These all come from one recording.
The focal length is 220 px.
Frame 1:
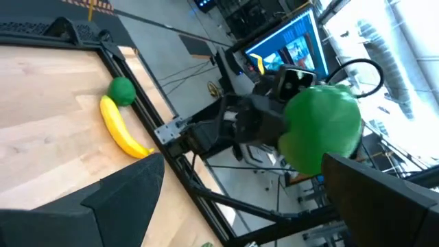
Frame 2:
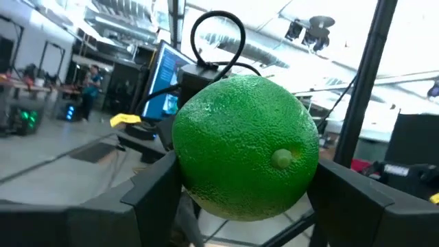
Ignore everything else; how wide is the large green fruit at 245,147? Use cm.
around 5.7cm
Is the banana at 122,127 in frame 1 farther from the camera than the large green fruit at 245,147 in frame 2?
yes
